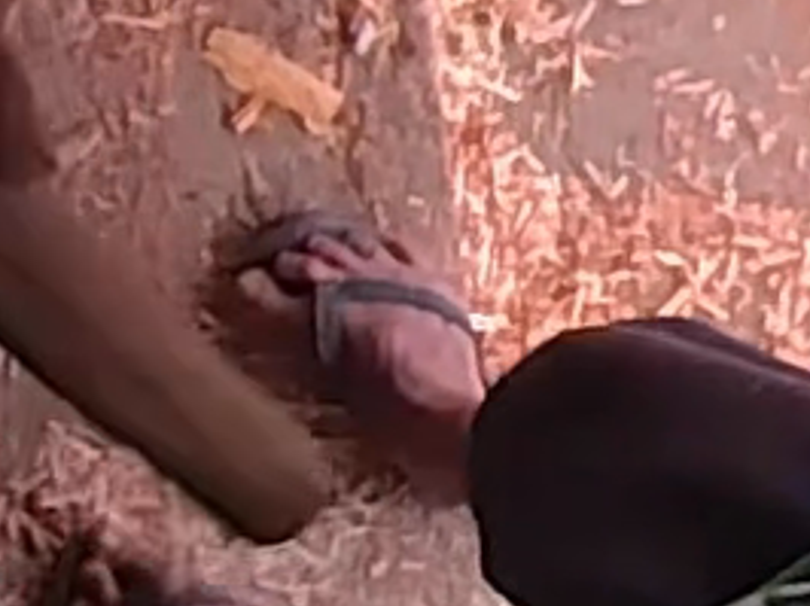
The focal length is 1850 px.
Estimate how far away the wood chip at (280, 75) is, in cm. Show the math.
Edge pixels: (202, 50), (330, 132)
Actual span ~ 10.4 cm
Span in the image = sqrt((330 - 202)**2 + (132 - 50)**2) = 152 px
Distance from the camera = focal length * actual span / span in the image = 1850 * 10.4 / 152 = 126.6 cm
